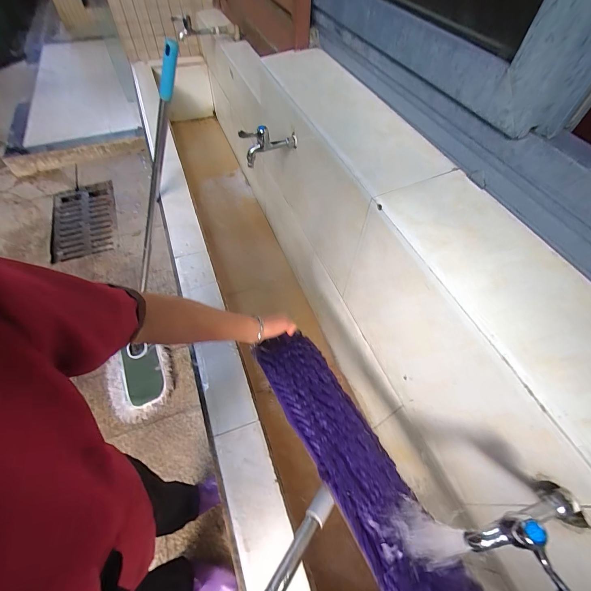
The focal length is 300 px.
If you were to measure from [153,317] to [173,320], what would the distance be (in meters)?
0.029

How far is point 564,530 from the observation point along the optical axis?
33.8 cm

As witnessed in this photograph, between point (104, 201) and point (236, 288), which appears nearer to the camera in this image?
point (236, 288)

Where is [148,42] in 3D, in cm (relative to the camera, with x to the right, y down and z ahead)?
(-78.6, -135.5, 162.3)

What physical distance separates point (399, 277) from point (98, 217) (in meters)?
2.210

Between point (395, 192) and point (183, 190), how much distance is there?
2.265ft

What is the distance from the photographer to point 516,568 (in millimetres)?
431

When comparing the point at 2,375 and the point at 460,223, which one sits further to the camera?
the point at 460,223

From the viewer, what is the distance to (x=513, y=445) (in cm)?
36.6

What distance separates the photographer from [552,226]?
41.7 cm

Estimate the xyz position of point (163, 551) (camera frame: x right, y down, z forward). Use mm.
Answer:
(-460, 896, 1061)

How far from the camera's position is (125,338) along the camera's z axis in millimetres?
328

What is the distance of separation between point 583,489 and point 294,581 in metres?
0.386

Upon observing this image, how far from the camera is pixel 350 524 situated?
1.342 ft

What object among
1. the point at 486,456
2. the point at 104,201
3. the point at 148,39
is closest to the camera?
the point at 486,456

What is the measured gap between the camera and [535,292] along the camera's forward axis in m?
0.384

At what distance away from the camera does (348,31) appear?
26.40 inches

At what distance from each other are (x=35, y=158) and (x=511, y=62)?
2.733 m

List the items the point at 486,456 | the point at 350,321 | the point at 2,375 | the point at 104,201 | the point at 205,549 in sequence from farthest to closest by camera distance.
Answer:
1. the point at 104,201
2. the point at 205,549
3. the point at 350,321
4. the point at 486,456
5. the point at 2,375

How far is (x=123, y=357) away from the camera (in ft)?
4.654

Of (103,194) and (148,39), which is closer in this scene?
(148,39)

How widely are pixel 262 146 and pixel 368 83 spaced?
0.269 m

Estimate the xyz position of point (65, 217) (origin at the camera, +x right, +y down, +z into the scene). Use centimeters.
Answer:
(-155.5, -52.6, 205.4)
